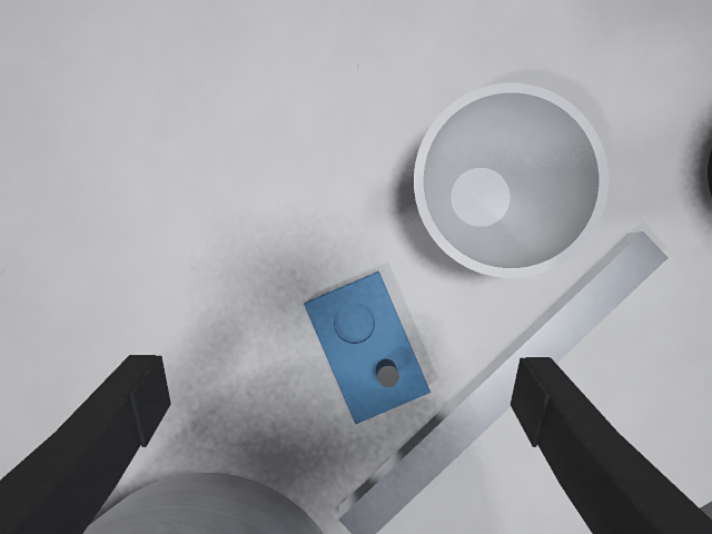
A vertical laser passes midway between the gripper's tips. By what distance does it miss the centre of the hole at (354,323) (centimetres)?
~0.3 centimetres
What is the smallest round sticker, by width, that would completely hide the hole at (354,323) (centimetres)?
~2.4 centimetres
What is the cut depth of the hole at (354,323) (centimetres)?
~0.4 centimetres
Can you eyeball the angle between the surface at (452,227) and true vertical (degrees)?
~32 deg
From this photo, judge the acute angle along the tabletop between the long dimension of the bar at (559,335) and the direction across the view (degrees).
~44 deg
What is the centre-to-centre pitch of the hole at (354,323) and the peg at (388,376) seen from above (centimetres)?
~3.3 centimetres
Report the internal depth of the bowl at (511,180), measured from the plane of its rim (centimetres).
~4.9 centimetres
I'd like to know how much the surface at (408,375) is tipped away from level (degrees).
~0 deg
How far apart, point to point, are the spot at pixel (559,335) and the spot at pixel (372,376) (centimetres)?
~11.3 centimetres
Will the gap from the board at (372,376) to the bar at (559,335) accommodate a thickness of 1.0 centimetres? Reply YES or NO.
YES
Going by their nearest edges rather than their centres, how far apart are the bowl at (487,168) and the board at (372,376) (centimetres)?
~4.1 centimetres
